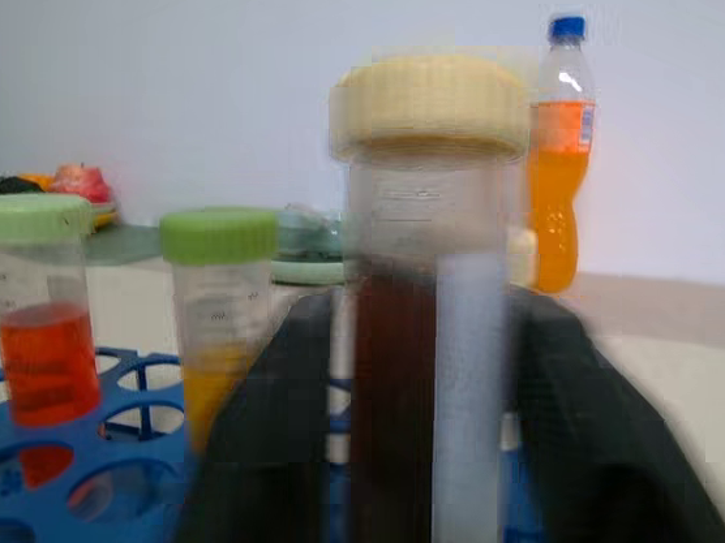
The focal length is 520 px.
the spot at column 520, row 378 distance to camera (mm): 77
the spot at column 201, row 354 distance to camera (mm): 146
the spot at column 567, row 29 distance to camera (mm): 441
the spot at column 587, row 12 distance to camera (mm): 494
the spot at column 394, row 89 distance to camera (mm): 74
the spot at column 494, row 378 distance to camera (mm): 80
